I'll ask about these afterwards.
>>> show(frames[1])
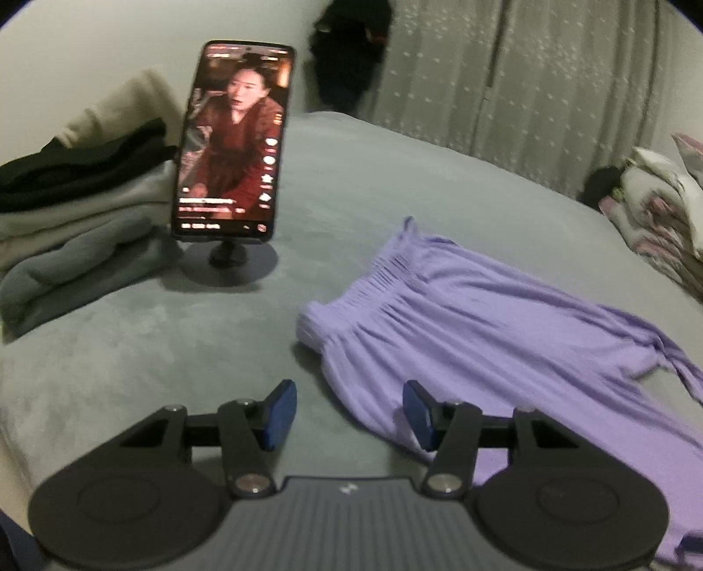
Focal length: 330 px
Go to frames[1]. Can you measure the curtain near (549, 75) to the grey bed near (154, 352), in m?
2.585 meters
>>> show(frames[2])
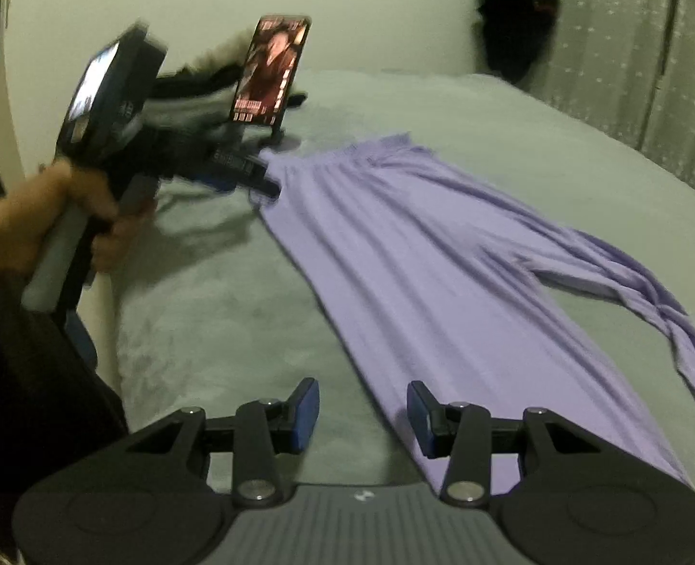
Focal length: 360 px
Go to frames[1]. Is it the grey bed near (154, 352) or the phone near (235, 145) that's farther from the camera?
the phone
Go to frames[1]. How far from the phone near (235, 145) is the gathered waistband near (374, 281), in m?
0.138 meters
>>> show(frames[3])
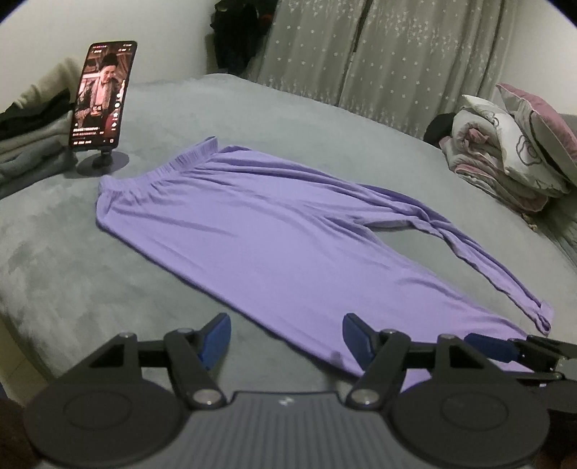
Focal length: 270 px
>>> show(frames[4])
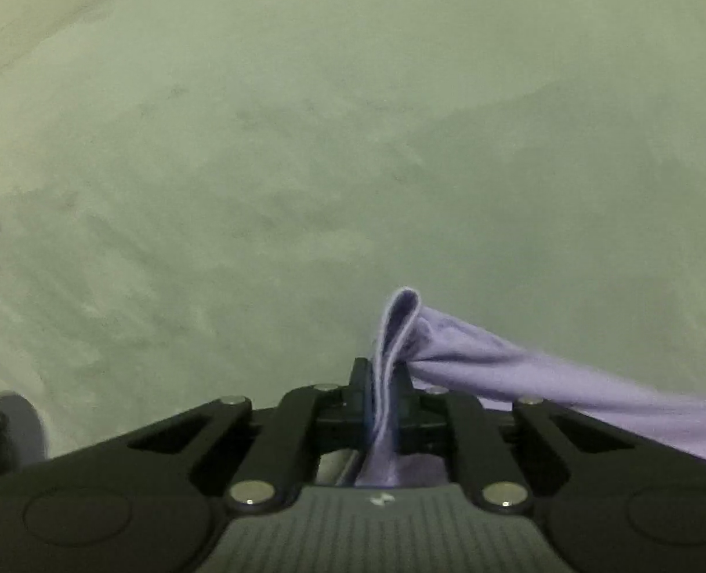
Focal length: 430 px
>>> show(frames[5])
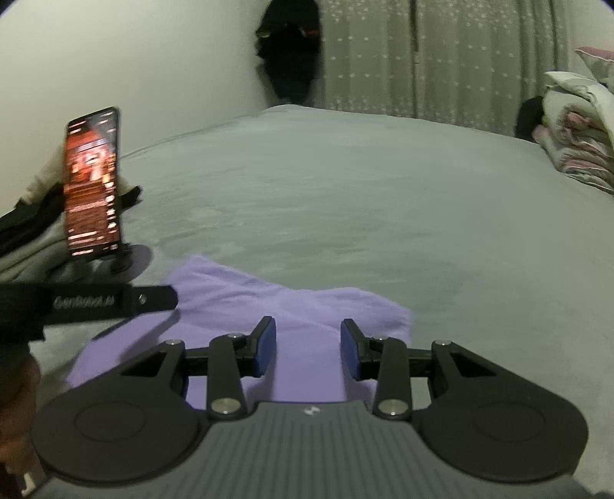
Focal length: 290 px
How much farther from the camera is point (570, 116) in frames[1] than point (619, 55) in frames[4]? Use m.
1.250 meters
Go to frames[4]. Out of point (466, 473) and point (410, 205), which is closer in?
point (466, 473)
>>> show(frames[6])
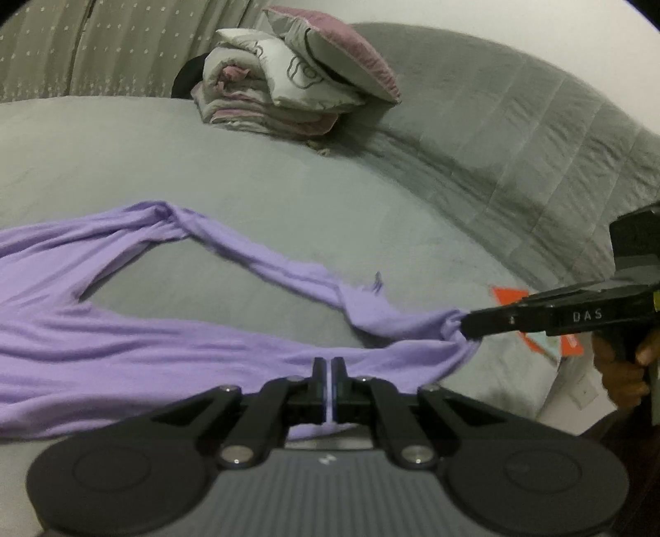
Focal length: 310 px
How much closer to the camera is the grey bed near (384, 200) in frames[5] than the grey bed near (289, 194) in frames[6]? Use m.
0.143 meters
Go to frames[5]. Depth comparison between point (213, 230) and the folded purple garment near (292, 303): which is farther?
point (213, 230)
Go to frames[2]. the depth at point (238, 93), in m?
0.378 meters
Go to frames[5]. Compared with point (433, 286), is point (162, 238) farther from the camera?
yes
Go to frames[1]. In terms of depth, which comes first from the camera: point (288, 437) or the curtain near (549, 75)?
point (288, 437)
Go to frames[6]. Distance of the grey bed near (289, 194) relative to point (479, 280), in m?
0.393 meters
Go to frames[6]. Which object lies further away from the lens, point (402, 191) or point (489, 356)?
point (402, 191)
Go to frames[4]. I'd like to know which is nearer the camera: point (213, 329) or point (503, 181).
point (213, 329)
